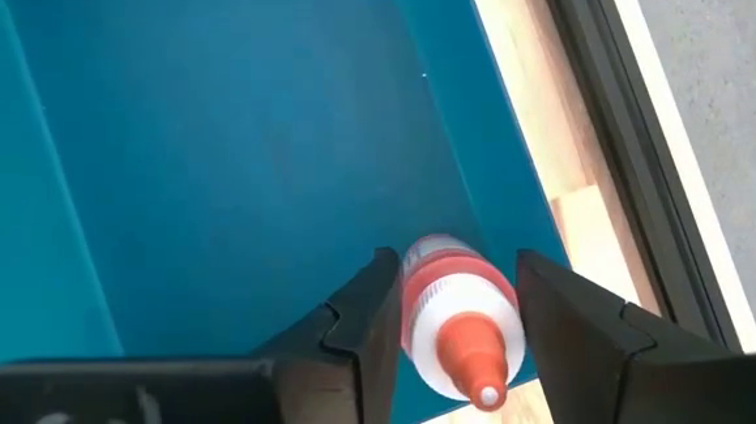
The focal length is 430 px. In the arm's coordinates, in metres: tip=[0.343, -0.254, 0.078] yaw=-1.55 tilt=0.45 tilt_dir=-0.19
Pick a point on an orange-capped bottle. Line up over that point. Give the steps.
Orange-capped bottle: at (457, 320)
Where the gripper would land: (460, 264)
Error right in the picture: about -0.004 m
Error up in the picture: about -0.010 m
Picture right, in the arm's axes = (cos(yaw), sin(yaw)) = (cos(-1.55), sin(-1.55)) = (0.021, -1.000)
Picture up, in the arm's axes = (-sin(yaw), cos(yaw)) = (1.000, 0.021)
Move = error right * picture right + error up * picture up = -0.004 * (0.021, -1.000) + (-0.010) * (1.000, 0.021) = (-0.010, 0.004) m
Goal = tip + move = (0.343, -0.254) + (-0.010, 0.004) = (0.333, -0.250) m
Distance to move = sqrt((-0.010)^2 + 0.004^2) = 0.011 m
Lined up to begin with (within 0.02 m)? 0.011 < 0.02, so yes
